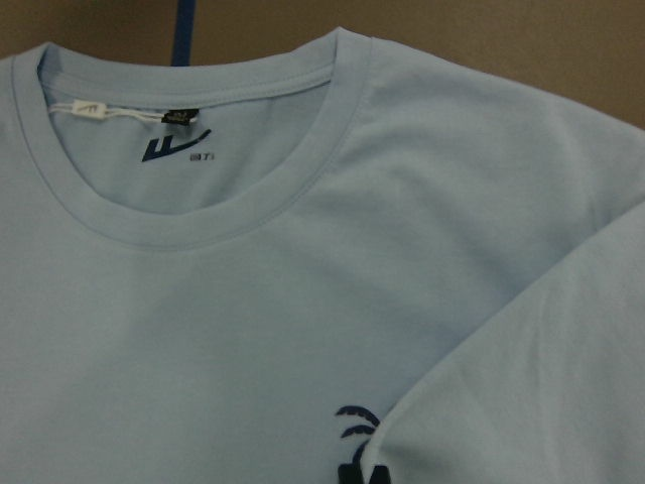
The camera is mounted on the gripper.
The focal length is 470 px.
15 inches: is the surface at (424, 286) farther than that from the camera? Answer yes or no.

no

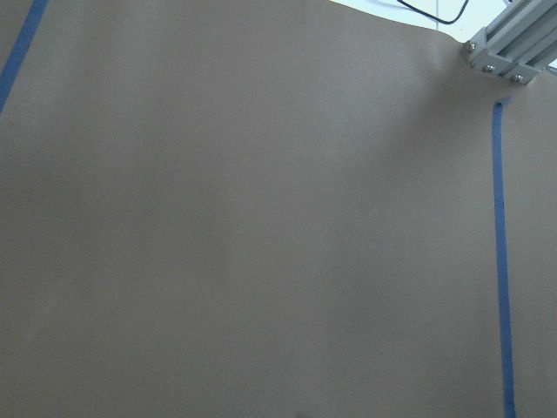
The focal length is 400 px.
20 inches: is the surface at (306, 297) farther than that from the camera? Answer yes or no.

no

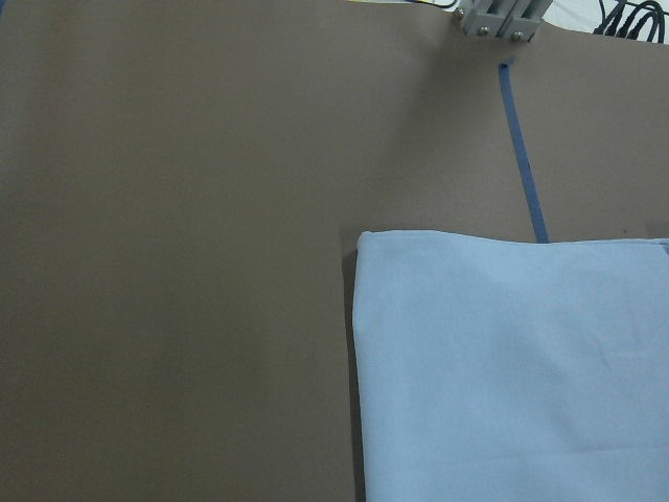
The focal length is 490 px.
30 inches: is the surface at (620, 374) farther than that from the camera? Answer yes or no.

no

